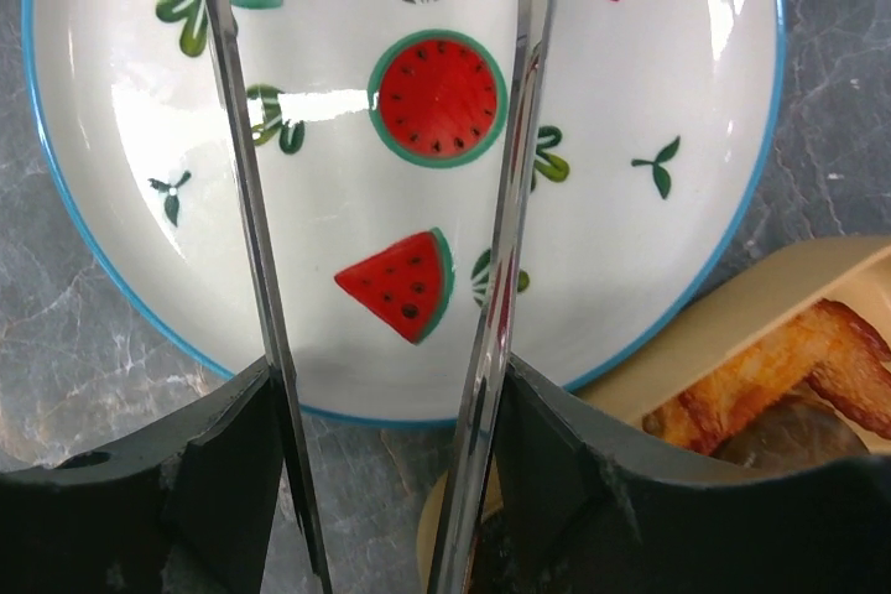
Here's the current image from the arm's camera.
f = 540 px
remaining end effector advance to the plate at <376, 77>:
6.8 centimeters
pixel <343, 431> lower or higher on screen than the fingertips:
lower
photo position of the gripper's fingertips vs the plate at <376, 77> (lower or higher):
lower
